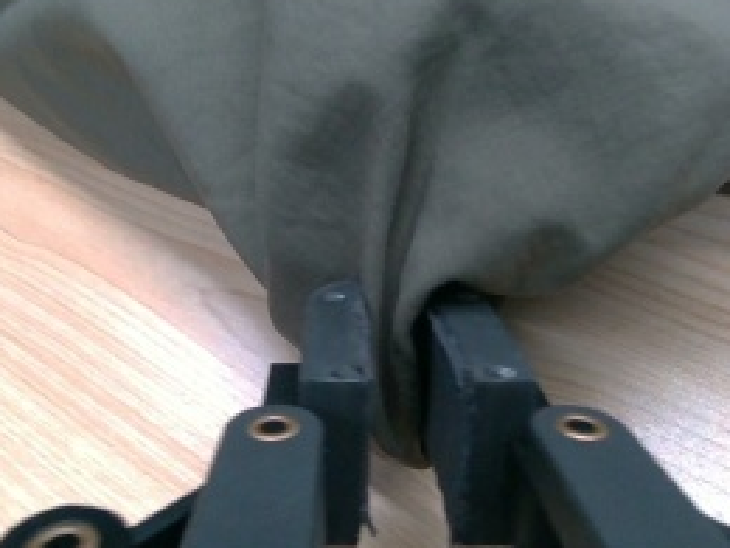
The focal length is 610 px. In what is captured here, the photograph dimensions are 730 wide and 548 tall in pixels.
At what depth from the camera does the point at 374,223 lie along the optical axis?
3.73 inches

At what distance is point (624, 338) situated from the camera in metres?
0.142

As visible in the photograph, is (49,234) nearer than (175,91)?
No

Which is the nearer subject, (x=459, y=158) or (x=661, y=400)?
(x=459, y=158)

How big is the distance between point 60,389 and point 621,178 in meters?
0.142

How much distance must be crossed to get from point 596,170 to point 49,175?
18.6cm

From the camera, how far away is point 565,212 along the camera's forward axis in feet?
0.302

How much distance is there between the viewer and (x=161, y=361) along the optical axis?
6.17 inches

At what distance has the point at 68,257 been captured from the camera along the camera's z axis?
0.604 ft

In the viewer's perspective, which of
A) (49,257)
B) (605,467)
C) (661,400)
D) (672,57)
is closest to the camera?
(605,467)

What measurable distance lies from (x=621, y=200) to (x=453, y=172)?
25mm

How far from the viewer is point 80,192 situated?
201 millimetres

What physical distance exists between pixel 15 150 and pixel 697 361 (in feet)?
0.748

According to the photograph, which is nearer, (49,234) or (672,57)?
(672,57)

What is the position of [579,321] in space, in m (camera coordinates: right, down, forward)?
(0.051, 0.011, 0.146)

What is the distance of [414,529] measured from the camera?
0.123 m

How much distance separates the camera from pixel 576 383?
0.448 feet

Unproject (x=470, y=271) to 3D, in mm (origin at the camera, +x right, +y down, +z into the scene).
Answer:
(16, 0, 94)

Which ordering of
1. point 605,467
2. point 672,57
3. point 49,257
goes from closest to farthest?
point 605,467, point 672,57, point 49,257

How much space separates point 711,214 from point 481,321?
10.3 cm

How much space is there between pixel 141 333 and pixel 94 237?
4.4cm

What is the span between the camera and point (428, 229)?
0.095 metres

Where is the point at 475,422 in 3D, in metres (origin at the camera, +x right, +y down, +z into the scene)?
(0.013, 0.018, 0.074)
